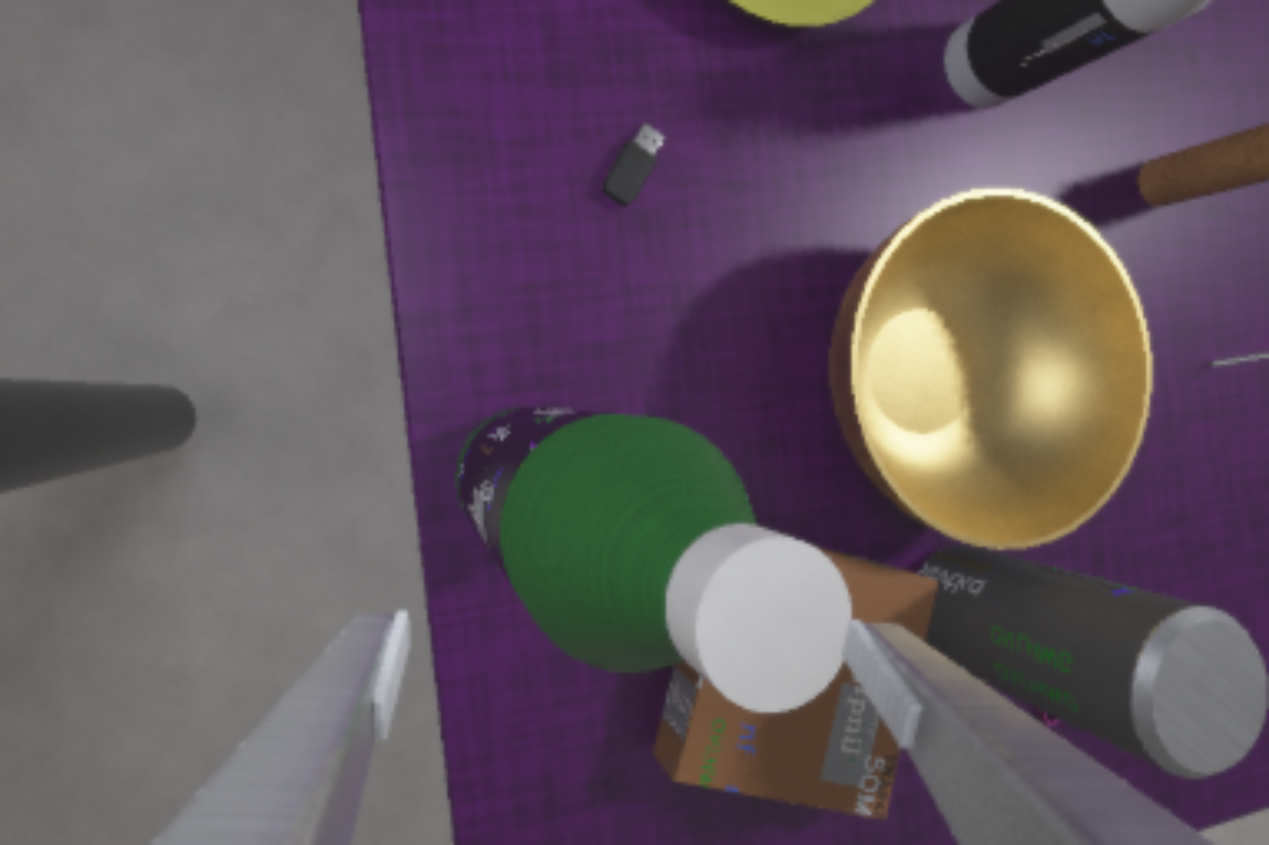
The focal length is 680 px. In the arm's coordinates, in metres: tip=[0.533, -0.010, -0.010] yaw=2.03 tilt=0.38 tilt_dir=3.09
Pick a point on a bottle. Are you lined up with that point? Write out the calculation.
Bottle: pixel (627, 541)
Spot straight below the gripper: (533, 539)
Offset right in the image ≈ 0.015 m
Offset up in the image ≈ 0.005 m
Image right, in the arm's axes = (cos(yaw), sin(yaw)) = (cos(2.03), sin(2.03)) = (-0.443, 0.896)
Image up, in the arm's axes = (-sin(yaw), cos(yaw)) = (-0.896, -0.443)
Move = offset right × image right + offset up × image up = 0.015 × (-0.443, 0.896) + 0.005 × (-0.896, -0.443) = (-0.011, 0.011) m
New position = tip + move = (0.533, -0.010) + (-0.011, 0.011) = (0.522, 0.001) m
Length of the move = √((-0.011)² + 0.011²) = 0.016 m
Lined up (within 0.02 m)? 0.016 < 0.02, so yes
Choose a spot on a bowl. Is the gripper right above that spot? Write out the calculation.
Bowl: pixel (992, 369)
Spot straight below the gripper: (533, 539)
Offset right in the image ≈ 0.294 m
Offset up in the image ≈ 0.058 m
Image right, in the arm's axes = (cos(yaw), sin(yaw)) = (cos(2.03), sin(2.03)) = (-0.443, 0.896)
Image up, in the arm's axes = (-sin(yaw), cos(yaw)) = (-0.896, -0.443)
Move = offset right × image right + offset up × image up = 0.294 × (-0.443, 0.896) + 0.058 × (-0.896, -0.443) = (-0.182, 0.238) m
New position = tip + move = (0.533, -0.010) + (-0.182, 0.238) = (0.351, 0.228) m
Length of the move = √((-0.182)² + 0.238²) = 0.300 m
Lined up (within 0.02 m)? 0.300 ≥ 0.02, so no
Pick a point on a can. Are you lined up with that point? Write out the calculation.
Can: pixel (1101, 657)
Spot straight below the gripper: (533, 539)
Offset right in the image ≈ 0.244 m
Offset up in the image ≈ -0.063 m
Image right, in the arm's axes = (cos(yaw), sin(yaw)) = (cos(2.03), sin(2.03)) = (-0.443, 0.896)
Image up, in the arm's axes = (-sin(yaw), cos(yaw)) = (-0.896, -0.443)
Move = offset right × image right + offset up × image up = 0.244 × (-0.443, 0.896) + (-0.063) × (-0.896, -0.443) = (-0.052, 0.247) m
New position = tip + move = (0.533, -0.010) + (-0.052, 0.247) = (0.481, 0.237) m
Length of the move = √((-0.052)² + 0.247²) = 0.252 m
Lined up (within 0.02 m)? 0.252 ≥ 0.02, so no
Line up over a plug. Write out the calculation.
Plug: pixel (631, 167)
Spot straight below the gripper: (533, 539)
Offset right in the image ≈ 0.078 m
Offset up in the image ≈ 0.151 m
Image right, in the arm's axes = (cos(yaw), sin(yaw)) = (cos(2.03), sin(2.03)) = (-0.443, 0.896)
Image up, in the arm's axes = (-sin(yaw), cos(yaw)) = (-0.896, -0.443)
Move = offset right × image right + offset up × image up = 0.078 × (-0.443, 0.896) + 0.151 × (-0.896, -0.443) = (-0.170, 0.003) m
New position = tip + move = (0.533, -0.010) + (-0.170, 0.003) = (0.363, -0.007) m
Length of the move = √((-0.170)² + 0.003²) = 0.170 m
Lined up before the move (within 0.02 m)? 0.170 ≥ 0.02, so no
